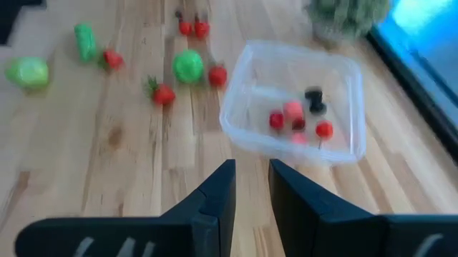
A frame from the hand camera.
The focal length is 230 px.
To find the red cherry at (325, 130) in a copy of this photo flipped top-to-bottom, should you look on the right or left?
right
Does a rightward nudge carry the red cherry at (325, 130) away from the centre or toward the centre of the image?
away from the centre
